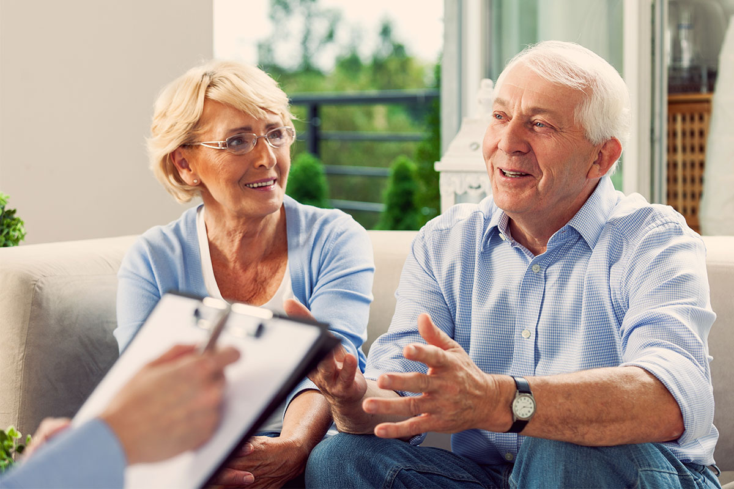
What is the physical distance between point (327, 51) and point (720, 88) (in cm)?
938

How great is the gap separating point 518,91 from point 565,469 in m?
0.76

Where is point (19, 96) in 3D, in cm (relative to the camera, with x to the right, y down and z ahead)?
(-135, -58, 291)

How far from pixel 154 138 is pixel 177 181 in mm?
130

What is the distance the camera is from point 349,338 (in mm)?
1743

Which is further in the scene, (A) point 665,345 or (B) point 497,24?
(B) point 497,24

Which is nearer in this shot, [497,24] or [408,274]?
[408,274]

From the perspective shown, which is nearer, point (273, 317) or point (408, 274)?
point (273, 317)

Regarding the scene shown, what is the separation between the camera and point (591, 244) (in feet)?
5.01

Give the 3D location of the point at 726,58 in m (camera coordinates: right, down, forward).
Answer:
(1.69, -0.87, 3.53)

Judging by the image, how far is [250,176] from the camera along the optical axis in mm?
1861

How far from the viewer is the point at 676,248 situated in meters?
1.42

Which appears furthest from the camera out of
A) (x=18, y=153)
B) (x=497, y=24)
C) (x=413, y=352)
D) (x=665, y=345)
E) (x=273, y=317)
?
(x=497, y=24)

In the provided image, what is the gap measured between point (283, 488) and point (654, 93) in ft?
9.82

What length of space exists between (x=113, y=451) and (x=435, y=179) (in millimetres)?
5344

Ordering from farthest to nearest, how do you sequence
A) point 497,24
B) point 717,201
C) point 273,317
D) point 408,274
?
point 497,24 → point 717,201 → point 408,274 → point 273,317

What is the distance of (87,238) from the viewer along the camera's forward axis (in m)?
3.20

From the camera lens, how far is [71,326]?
1878 millimetres

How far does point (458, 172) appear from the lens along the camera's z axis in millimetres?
2637

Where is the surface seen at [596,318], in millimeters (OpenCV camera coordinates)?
(454, 147, 1484)

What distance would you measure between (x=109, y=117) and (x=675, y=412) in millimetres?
2647

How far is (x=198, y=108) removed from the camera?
1851 millimetres

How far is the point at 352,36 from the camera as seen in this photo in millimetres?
12180
